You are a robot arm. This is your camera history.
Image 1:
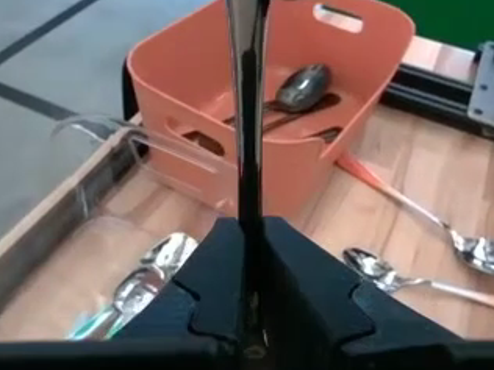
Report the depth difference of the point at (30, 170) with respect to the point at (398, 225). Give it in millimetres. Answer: 1095
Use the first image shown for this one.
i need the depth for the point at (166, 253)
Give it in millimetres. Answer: 401
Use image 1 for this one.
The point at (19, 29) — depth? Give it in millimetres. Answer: 2158
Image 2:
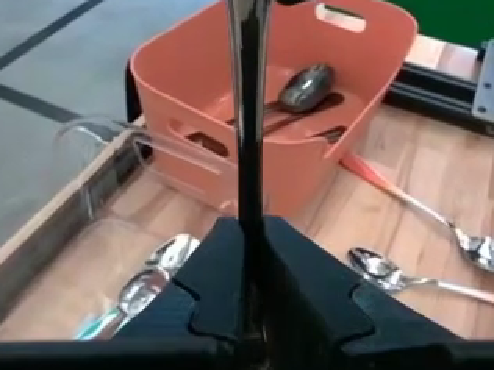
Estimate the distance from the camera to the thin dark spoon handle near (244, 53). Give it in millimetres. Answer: 97
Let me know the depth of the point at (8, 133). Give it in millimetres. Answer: 1697
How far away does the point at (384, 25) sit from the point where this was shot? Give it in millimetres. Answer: 539
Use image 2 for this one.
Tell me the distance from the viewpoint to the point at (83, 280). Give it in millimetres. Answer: 400
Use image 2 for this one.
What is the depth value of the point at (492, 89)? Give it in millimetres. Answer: 606
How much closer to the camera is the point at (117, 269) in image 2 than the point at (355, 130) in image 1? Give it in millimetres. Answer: 97
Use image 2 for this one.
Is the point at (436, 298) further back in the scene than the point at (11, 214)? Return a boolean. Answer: False
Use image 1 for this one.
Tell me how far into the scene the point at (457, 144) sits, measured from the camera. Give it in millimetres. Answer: 570
